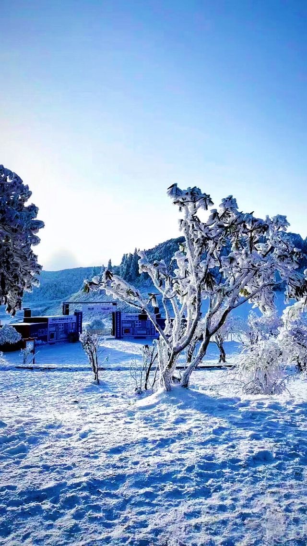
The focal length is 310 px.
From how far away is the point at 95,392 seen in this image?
11.7 meters

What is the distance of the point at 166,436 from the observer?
519 cm

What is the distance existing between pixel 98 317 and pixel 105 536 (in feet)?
166

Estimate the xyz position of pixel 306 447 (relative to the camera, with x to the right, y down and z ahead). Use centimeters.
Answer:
(225, 256, 459)

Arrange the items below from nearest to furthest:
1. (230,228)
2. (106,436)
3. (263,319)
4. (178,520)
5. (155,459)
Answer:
1. (178,520)
2. (155,459)
3. (106,436)
4. (230,228)
5. (263,319)

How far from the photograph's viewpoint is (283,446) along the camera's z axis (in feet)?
15.2

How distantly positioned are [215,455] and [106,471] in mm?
1543

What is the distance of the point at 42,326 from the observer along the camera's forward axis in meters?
29.3

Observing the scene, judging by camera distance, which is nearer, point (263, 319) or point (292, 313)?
point (292, 313)

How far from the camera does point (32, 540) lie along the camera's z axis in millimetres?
2869

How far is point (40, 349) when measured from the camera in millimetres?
27016

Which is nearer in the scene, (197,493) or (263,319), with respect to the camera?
(197,493)

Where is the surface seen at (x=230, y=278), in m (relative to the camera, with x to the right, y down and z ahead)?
(2.04, 0.15, 8.33)

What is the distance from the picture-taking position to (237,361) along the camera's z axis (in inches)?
383

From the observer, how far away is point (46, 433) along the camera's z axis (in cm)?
575

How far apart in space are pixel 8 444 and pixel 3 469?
100cm

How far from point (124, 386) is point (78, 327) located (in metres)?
21.6

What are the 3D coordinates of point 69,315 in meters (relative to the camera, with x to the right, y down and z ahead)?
(-8.82, 4.42, 32.78)

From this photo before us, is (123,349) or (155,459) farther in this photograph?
(123,349)

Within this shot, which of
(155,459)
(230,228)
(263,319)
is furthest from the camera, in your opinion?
(263,319)

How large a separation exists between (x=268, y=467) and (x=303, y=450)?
754 mm

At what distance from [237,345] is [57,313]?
41.8m

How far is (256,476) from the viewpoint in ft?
12.7
